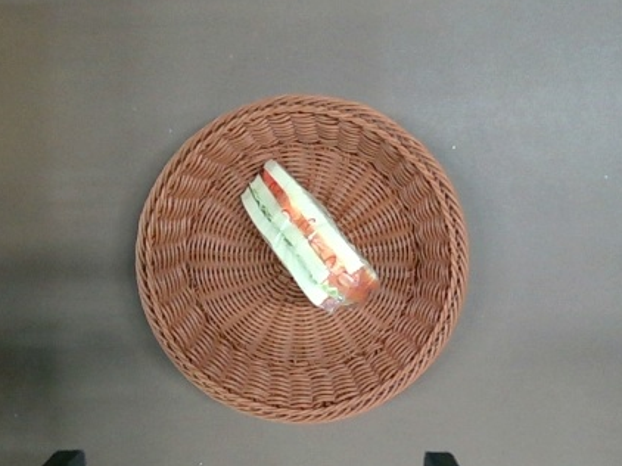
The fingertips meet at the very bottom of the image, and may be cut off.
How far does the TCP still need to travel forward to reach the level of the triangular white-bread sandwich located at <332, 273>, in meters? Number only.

0.274

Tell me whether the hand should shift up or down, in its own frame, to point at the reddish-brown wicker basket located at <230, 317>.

down

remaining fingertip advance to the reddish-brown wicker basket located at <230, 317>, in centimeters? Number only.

39.3

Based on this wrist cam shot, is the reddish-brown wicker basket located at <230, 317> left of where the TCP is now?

Yes.

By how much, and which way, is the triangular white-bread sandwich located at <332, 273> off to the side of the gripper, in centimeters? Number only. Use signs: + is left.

-3.7

